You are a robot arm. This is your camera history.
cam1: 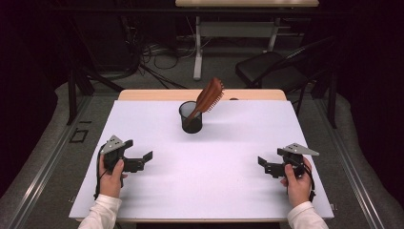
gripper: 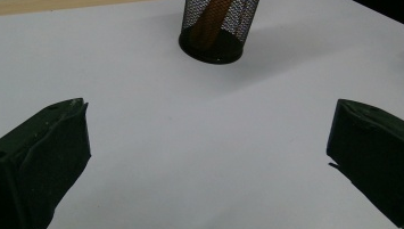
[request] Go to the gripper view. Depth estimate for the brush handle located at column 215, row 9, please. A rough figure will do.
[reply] 10 inches.
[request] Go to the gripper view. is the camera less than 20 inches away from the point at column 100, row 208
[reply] Yes.
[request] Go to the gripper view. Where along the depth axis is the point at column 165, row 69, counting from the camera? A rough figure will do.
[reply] 11 inches.
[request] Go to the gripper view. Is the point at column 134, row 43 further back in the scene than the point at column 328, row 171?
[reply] Yes.
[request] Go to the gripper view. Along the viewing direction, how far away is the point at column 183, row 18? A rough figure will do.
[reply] 11 inches.
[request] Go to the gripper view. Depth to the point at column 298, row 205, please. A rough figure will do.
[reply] 7 inches.
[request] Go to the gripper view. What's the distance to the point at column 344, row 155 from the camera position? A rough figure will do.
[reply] 3 inches.
